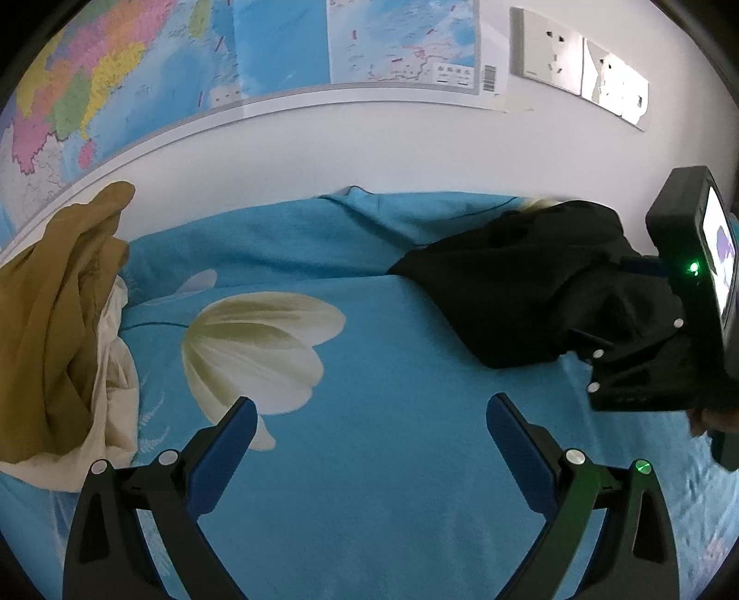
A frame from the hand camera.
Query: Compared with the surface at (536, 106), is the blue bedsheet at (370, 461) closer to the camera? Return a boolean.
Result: True
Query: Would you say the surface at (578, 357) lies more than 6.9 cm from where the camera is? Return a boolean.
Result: True
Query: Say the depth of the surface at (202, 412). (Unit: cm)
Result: It's 15.9 cm away.
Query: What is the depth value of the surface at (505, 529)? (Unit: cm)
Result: Roughly 10.6 cm from the viewpoint.
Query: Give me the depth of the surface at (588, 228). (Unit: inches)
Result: Depth: 8.3 in.
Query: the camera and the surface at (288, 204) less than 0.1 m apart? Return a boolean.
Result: False
